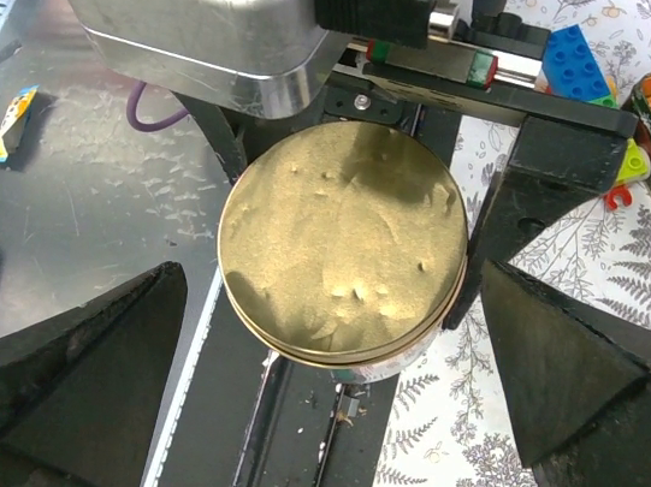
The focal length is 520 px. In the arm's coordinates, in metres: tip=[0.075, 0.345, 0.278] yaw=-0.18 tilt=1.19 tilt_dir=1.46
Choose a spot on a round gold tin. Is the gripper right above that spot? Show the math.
Round gold tin: at (342, 239)
Where the gripper would land: (339, 281)
Offset right in the picture ≈ 0.001 m
Offset up in the picture ≈ 0.013 m
Picture right, in the arm's axes = (cos(yaw), sin(yaw)) = (cos(-0.18), sin(-0.18)) = (0.984, -0.179)
Picture up, in the arm's axes = (-sin(yaw), cos(yaw)) = (0.179, 0.984)
Move = offset right × picture right + offset up × picture up = 0.001 × (0.984, -0.179) + 0.013 × (0.179, 0.984) = (0.003, 0.013) m
Target = tip + move = (0.075, 0.345) + (0.003, 0.013) = (0.078, 0.358) m
Length of the move = √(0.003² + 0.013²) = 0.013 m
Lined up (within 0.02 m)? 0.013 < 0.02, so yes
